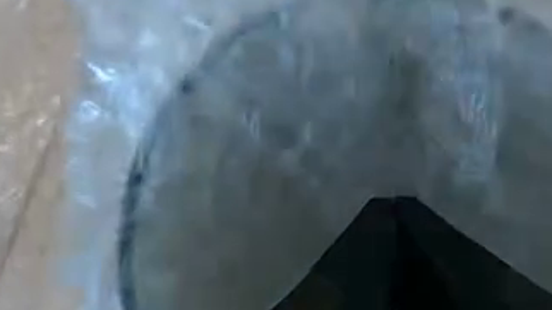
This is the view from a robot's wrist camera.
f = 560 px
**i need the depth for point (x=246, y=19)
(Unit: metres) Return JSON.**
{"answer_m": 0.196}

**From the camera, how far is point (x=60, y=285)? (Unit: metres) Return JSON.**
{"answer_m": 0.210}

**In this picture, how far from the camera is point (x=114, y=79)? (Unit: metres) Return JSON.**
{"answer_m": 0.206}

